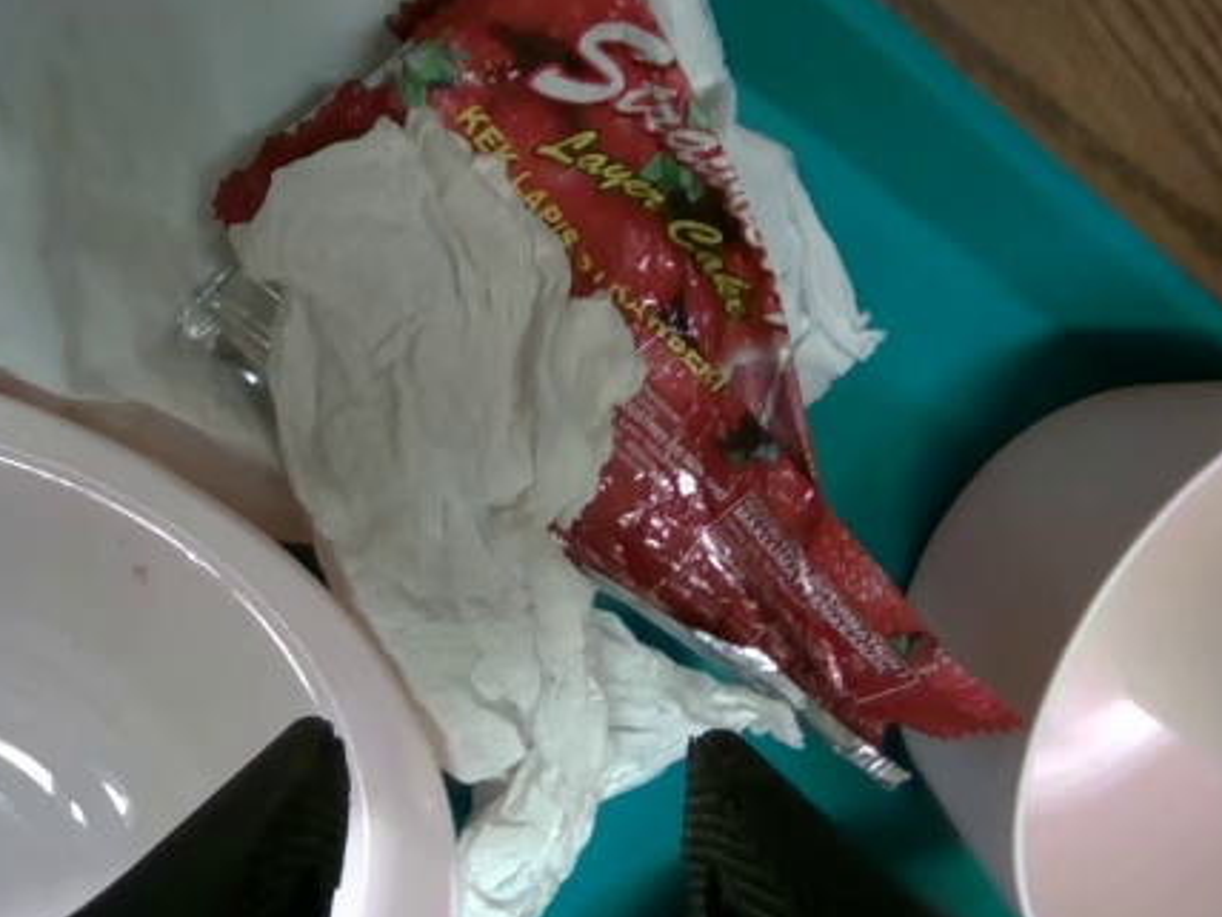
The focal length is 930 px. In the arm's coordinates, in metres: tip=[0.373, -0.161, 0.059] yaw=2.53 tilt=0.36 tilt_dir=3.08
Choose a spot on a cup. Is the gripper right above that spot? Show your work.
Cup: at (1174, 807)
Where the gripper would land: (432, 612)
Gap right in the image ≈ 0.165 m
Gap up in the image ≈ -0.071 m
Image right, in the arm's axes = (cos(yaw), sin(yaw)) = (cos(2.53), sin(2.53)) = (-0.819, 0.574)
Image up, in the arm's axes = (-sin(yaw), cos(yaw)) = (-0.574, -0.819)
Move = gap right * image right + gap up * image up = 0.165 * (-0.819, 0.574) + (-0.071) * (-0.574, -0.819) = (-0.094, 0.153) m
New position = tip + move = (0.373, -0.161) + (-0.094, 0.153) = (0.279, -0.008) m
Distance to move = sqrt((-0.094)^2 + 0.153^2) = 0.180 m
Lined up (within 0.02 m)? 0.180 >= 0.02, so no
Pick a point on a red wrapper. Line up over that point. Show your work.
Red wrapper: at (532, 61)
Where the gripper would land: (432, 612)
Gap right in the image ≈ 0.015 m
Gap up in the image ≈ 0.073 m
Image right, in the arm's axes = (cos(yaw), sin(yaw)) = (cos(2.53), sin(2.53)) = (-0.819, 0.574)
Image up, in the arm's axes = (-sin(yaw), cos(yaw)) = (-0.574, -0.819)
Move = gap right * image right + gap up * image up = 0.015 * (-0.819, 0.574) + 0.073 * (-0.574, -0.819) = (-0.054, -0.051) m
New position = tip + move = (0.373, -0.161) + (-0.054, -0.051) = (0.319, -0.212) m
Distance to move = sqrt((-0.054)^2 + (-0.051)^2) = 0.074 m
Lined up already (within 0.02 m)? 0.074 >= 0.02, so no
